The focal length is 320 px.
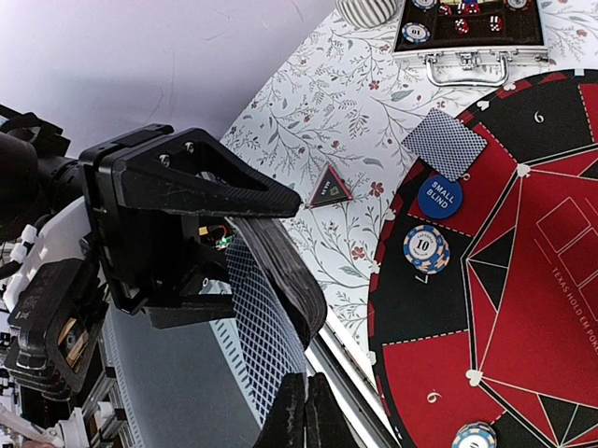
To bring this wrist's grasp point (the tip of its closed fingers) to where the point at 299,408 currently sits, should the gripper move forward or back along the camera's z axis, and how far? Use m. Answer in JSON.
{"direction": "back", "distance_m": 0.021}

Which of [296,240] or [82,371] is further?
[296,240]

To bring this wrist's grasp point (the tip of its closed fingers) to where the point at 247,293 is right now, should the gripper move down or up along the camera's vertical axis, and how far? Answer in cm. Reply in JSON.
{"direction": "up", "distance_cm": 2.1}

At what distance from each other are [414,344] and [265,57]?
594 millimetres

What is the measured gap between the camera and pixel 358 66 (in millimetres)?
444

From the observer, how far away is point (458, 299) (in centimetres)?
26.8

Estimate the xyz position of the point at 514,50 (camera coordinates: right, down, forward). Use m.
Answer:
(0.241, -0.192, 0.266)

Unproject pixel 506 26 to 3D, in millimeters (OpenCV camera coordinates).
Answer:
(261, -247, 291)

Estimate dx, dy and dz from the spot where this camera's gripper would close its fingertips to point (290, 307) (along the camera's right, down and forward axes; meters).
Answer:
(-0.005, -0.024, 0.008)

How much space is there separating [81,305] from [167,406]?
0.488m

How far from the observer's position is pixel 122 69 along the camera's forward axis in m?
0.478

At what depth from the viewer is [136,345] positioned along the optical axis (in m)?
0.575

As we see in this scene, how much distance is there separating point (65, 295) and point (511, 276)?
31.6 cm

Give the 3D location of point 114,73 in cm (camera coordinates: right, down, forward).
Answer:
(-34.2, -27.3, 47.3)

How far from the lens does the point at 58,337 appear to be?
8.2 centimetres

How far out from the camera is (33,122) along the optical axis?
18.3 centimetres

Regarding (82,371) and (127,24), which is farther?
(127,24)

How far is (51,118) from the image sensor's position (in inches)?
17.75

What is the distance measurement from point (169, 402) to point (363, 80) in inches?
24.15

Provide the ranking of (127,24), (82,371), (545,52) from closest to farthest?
(82,371)
(545,52)
(127,24)

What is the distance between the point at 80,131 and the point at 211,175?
0.527m

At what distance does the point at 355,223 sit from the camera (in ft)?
1.201

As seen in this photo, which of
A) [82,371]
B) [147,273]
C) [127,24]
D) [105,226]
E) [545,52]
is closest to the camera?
[82,371]

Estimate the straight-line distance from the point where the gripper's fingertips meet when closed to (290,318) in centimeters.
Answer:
2.2

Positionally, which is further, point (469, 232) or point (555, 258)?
point (469, 232)

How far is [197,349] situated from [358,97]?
451 millimetres

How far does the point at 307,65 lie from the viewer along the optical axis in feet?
1.701
